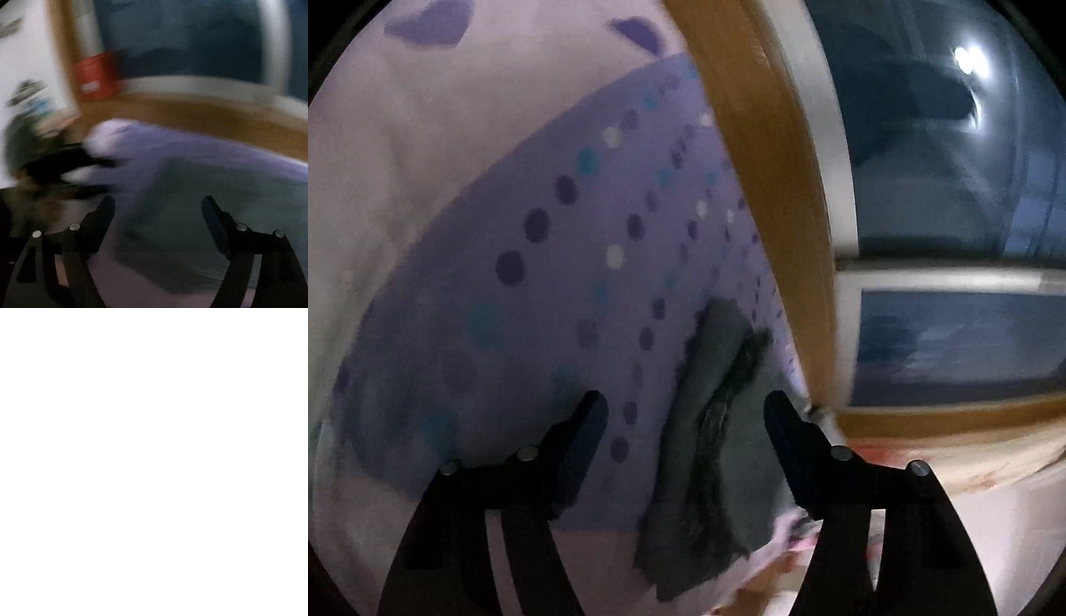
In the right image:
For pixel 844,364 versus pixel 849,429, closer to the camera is pixel 844,364.
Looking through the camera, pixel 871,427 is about 31.2 in away.
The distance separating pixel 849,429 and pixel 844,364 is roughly 15.3 in.
